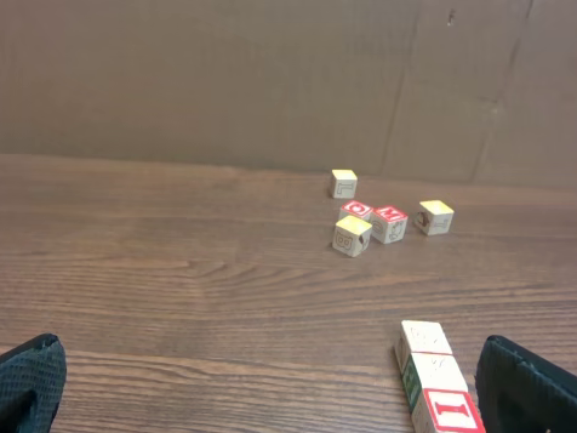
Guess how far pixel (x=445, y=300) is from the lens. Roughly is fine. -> The depth is 38 centimeters.
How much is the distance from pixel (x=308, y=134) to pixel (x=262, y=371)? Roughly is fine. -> About 41 centimeters, straight-line.
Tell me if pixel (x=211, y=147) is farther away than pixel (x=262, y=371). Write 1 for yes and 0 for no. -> 1
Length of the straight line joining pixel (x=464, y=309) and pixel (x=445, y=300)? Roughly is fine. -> My estimate is 2 centimeters.
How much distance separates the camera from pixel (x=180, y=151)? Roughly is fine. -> Approximately 63 centimeters.
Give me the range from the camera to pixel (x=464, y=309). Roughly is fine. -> I'd estimate 37 centimeters.
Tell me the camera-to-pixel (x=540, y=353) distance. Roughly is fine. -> Estimated at 33 centimeters.
